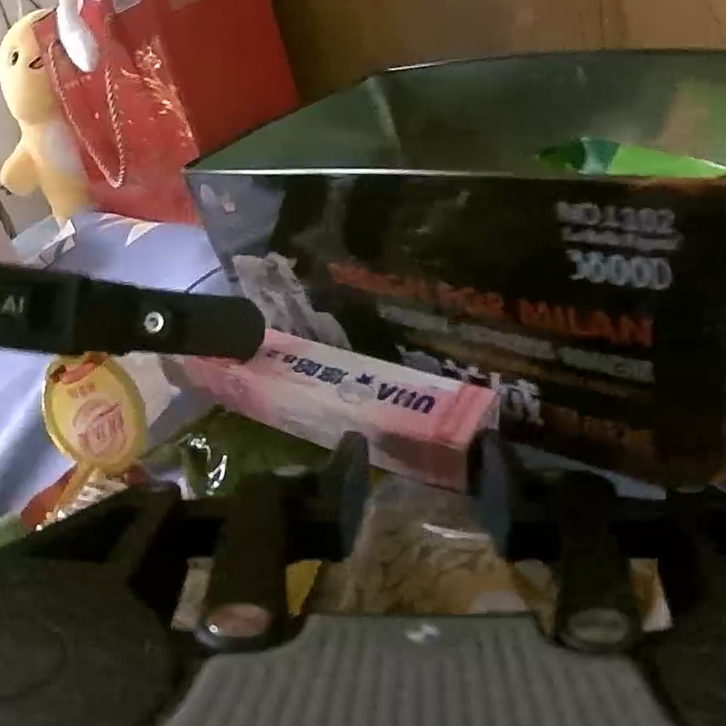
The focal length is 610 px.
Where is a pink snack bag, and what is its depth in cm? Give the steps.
Pixel: (300, 387)
Endpoints: (321, 444), (347, 350)
Span in the image = sqrt((347 - 321)**2 + (444 - 350)**2) = 98 px
Physical span ~ 2.8 cm
Distance from the camera = focal length * physical span / span in the image = 610 * 2.8 / 98 = 17.4 cm
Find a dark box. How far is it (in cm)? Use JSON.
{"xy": [622, 313], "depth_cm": 12.3}
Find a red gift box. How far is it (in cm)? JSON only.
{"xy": [191, 69], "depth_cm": 35.3}
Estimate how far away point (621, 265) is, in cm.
11.6
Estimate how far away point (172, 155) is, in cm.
38.9
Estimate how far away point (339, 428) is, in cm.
16.1
